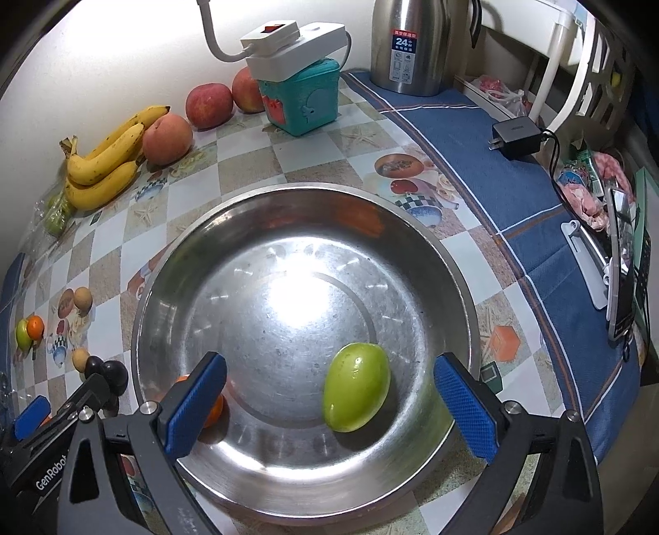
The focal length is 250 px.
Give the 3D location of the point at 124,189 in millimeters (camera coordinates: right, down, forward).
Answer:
(-296, -137, 259)

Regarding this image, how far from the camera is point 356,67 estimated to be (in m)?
0.352

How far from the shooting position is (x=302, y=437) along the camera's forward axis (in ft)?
0.472

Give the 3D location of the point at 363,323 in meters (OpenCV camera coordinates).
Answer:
(0.025, 0.028, 0.173)

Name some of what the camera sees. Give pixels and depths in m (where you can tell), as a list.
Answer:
- steel thermos (414, 41)
- blue cloth (474, 165): 0.235 m
- black charger (517, 136): 0.212 m
- teal box (305, 101): 0.220 m
- white power strip (295, 43)

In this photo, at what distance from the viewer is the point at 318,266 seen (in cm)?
19.1

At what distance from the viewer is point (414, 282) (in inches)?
6.82

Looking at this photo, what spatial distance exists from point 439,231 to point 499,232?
68mm

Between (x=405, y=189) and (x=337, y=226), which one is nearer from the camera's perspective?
(x=337, y=226)

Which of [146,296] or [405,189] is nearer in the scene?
[146,296]

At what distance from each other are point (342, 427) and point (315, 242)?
0.136m

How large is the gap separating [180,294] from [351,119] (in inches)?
11.03

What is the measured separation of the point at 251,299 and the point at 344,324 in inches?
2.85

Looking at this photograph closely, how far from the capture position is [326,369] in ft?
0.532

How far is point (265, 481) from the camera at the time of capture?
0.124m

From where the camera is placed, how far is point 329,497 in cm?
11.0

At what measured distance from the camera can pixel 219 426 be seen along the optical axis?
0.145 metres

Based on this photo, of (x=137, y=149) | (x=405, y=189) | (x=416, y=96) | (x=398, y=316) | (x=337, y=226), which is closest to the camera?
(x=398, y=316)
